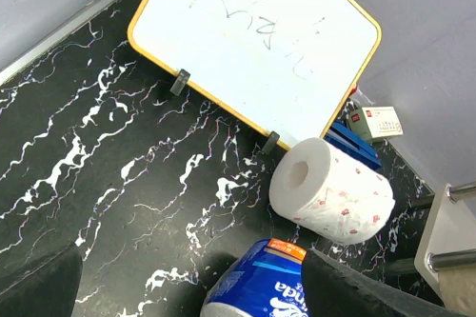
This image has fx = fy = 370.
**Question:** After turning this image 90 degrees to the right, is the white roll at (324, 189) in the top or bottom half?
**Answer:** bottom

**Question:** To protect a centred gripper from the white roll, on which side should a bumper pad go, left or right?
**Answer:** right

